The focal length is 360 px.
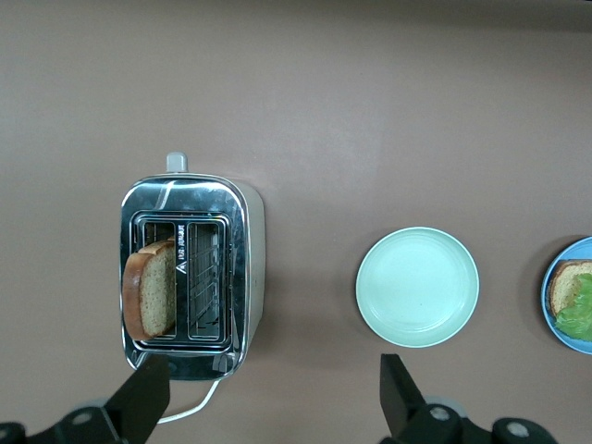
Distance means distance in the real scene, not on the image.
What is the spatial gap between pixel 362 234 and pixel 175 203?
0.307 meters

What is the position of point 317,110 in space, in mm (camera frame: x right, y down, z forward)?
(30, -186, 574)

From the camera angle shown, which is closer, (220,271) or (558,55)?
(220,271)

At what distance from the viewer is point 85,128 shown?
584 millimetres

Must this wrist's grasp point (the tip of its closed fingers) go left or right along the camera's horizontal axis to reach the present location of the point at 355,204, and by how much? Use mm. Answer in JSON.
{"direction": "right", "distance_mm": 103}

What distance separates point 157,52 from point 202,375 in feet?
1.615

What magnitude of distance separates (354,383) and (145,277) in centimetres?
40.8

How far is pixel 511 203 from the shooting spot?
0.579 m

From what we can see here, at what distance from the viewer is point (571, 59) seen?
0.558 m

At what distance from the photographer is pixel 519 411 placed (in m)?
0.608

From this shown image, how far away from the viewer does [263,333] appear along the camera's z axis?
607 millimetres

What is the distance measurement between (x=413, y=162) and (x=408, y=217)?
9.0 cm

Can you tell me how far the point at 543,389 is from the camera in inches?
23.76

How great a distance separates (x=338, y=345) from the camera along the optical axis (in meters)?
0.605

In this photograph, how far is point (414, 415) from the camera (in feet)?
0.358

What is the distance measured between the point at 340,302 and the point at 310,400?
0.594 feet

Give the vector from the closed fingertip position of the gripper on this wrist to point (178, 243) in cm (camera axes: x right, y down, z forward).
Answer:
(-12.7, -4.2, 24.7)

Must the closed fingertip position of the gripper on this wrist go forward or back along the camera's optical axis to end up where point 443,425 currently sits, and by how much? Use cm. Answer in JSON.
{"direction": "back", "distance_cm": 6.5}

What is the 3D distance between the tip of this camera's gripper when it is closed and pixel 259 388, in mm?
503

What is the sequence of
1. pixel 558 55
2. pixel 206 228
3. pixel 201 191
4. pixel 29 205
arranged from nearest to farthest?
pixel 201 191 → pixel 206 228 → pixel 558 55 → pixel 29 205

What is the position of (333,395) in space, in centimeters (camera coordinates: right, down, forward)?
(5.9, 29.1, 61.3)

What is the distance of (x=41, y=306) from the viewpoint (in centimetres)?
61.1

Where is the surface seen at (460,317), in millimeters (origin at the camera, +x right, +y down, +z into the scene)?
(264, 150, 583)

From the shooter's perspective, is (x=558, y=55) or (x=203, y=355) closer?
(x=203, y=355)

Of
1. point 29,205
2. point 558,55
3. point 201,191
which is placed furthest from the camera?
point 29,205

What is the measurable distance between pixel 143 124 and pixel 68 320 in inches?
14.16

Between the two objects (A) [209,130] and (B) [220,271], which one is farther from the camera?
(A) [209,130]
